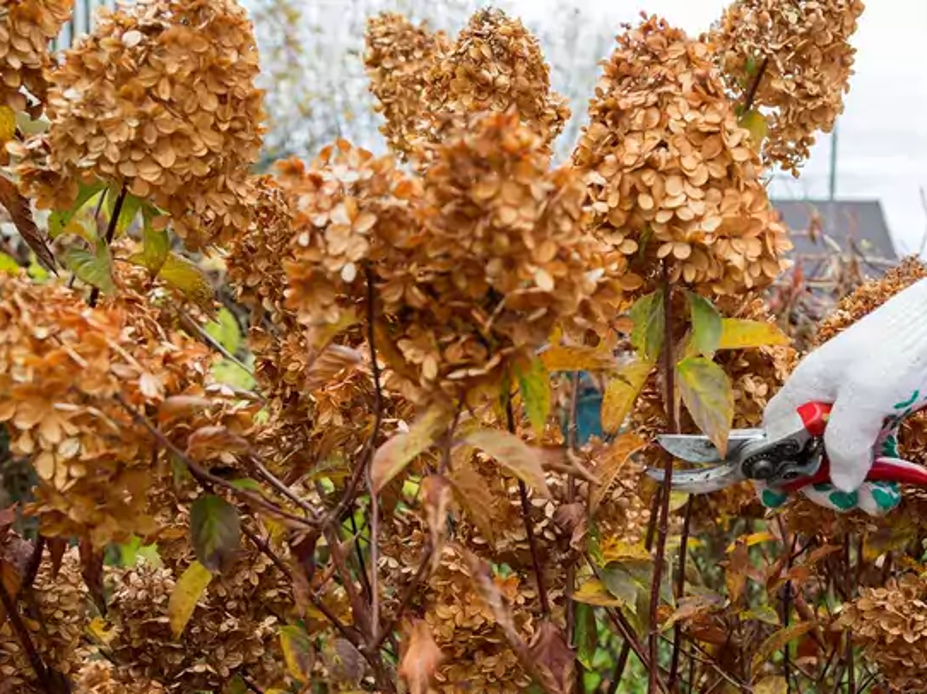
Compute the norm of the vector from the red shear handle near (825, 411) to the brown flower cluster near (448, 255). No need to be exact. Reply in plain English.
In the real scene, the red shear handle near (825, 411) and the brown flower cluster near (448, 255) are separated by 15 inches, point to point.
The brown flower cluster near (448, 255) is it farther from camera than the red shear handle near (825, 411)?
no
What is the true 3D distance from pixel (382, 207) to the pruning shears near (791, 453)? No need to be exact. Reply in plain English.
Pixel (382, 207) and the pruning shears near (791, 453) sit about 16 inches from each other.
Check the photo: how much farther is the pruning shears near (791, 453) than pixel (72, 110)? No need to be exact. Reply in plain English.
Along the viewing axis, the pruning shears near (791, 453) lie beyond pixel (72, 110) by 7 inches.
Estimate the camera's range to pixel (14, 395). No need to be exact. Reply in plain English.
Measured from the camera, pixel (14, 395) is 37 inches away.
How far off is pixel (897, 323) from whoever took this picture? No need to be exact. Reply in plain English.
Seen from the camera, pixel (897, 323) lies at a depth of 48 inches.
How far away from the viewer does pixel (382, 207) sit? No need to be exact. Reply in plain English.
The camera's distance to pixel (382, 207) comes out to 36 inches.
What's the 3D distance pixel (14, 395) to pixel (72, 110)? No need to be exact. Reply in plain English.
Measured in 3D, the distance from pixel (14, 395) to pixel (72, 110) is 8 inches.
